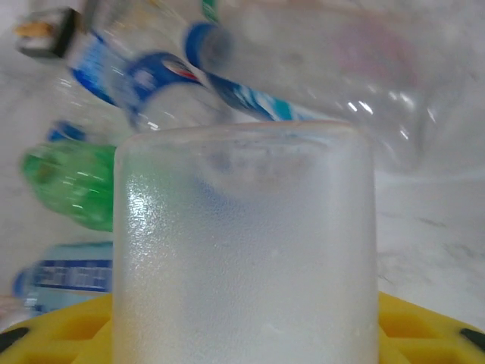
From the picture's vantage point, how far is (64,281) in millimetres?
169

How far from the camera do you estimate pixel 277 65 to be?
201mm

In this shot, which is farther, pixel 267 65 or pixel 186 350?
pixel 267 65

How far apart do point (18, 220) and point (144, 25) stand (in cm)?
27.9

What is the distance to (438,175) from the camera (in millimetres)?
134

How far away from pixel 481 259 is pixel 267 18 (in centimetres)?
18.5

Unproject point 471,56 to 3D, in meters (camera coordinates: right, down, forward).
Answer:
(0.109, -0.061, 0.140)

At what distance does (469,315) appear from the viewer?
0.116 metres

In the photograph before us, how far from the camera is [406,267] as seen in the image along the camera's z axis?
0.431 ft

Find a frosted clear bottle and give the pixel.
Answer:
(242, 243)

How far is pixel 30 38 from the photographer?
455mm

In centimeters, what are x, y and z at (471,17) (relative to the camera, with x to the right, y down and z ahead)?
(11.2, -8.2, 14.5)

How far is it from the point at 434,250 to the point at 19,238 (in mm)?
396

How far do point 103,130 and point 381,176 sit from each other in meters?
0.245

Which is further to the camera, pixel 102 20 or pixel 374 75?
pixel 102 20

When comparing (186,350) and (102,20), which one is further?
(102,20)

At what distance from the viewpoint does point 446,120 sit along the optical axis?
0.454 feet

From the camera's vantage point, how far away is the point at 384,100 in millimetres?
157
